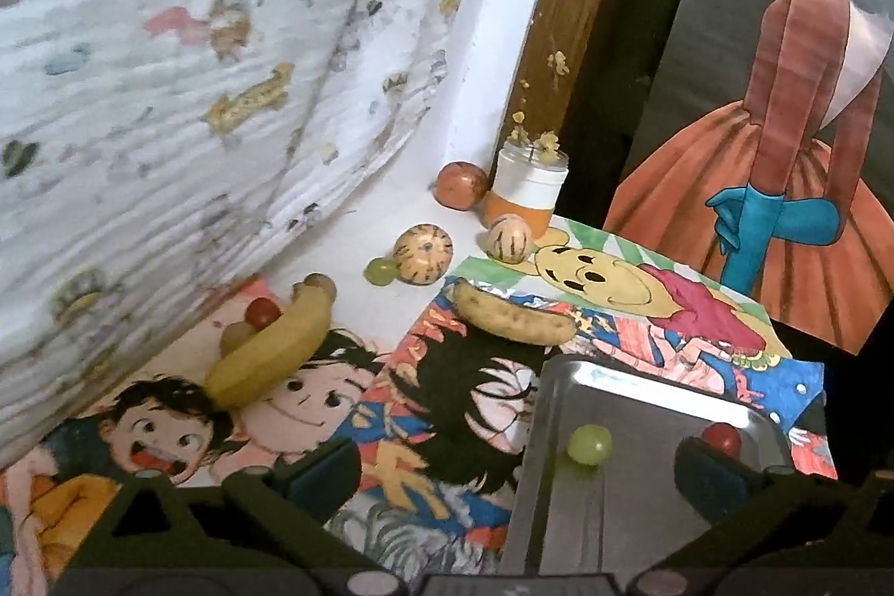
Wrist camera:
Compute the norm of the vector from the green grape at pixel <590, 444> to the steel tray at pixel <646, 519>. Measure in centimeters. 5.8
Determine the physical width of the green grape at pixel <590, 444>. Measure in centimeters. 2.8
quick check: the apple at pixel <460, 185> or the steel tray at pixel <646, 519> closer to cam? steel tray
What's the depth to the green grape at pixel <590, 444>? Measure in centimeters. 29.1
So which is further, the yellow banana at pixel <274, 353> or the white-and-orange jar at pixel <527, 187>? white-and-orange jar
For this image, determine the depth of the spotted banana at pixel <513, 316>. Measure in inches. 15.0
